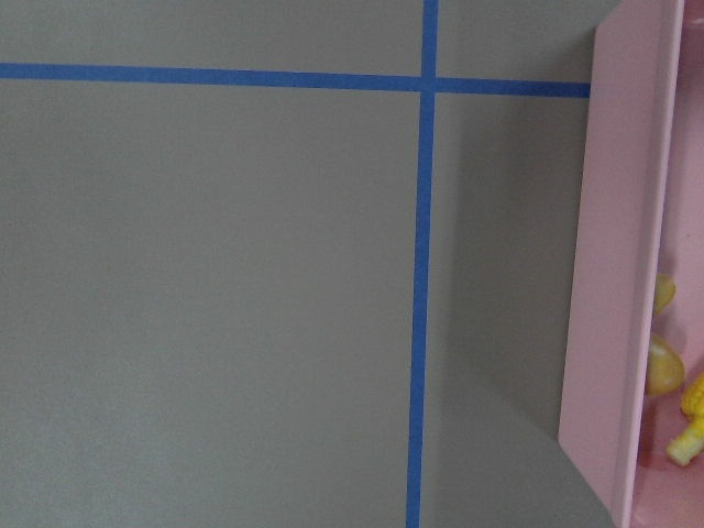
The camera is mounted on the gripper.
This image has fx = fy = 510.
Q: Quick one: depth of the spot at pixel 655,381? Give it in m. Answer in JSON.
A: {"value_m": 0.344}
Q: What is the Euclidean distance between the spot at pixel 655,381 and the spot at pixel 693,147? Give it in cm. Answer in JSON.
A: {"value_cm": 16.6}
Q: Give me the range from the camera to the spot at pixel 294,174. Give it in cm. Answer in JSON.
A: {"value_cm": 35.8}
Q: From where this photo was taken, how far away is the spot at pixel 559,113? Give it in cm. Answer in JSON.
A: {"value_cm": 35.8}
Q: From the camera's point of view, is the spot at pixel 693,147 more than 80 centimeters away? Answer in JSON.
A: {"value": false}
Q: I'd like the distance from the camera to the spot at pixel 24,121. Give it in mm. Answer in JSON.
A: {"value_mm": 350}
